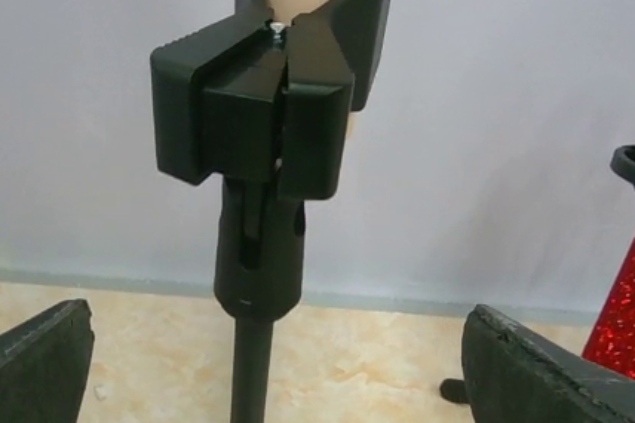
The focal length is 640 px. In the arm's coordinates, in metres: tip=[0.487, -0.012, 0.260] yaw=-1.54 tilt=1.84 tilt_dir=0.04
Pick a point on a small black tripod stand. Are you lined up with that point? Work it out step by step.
Small black tripod stand: pixel (261, 82)
Spot straight below the gripper: (270, 320)
Gap right in the image ≈ -0.005 m
Gap up in the image ≈ 0.007 m
Image right, in the arm's axes = (cos(yaw), sin(yaw)) = (cos(-1.54), sin(-1.54)) = (0.031, -1.000)
Image up, in the arm's axes = (-sin(yaw), cos(yaw)) = (1.000, 0.031)
Move = gap right × image right + gap up × image up = -0.005 × (0.031, -1.000) + 0.007 × (1.000, 0.031) = (0.007, 0.005) m
New position = tip + move = (0.487, -0.012) + (0.007, 0.005) = (0.494, -0.007) m
Length of the move = √(0.007² + 0.005²) = 0.009 m
Lined up (within 0.02 m)? 0.009 < 0.02, so yes
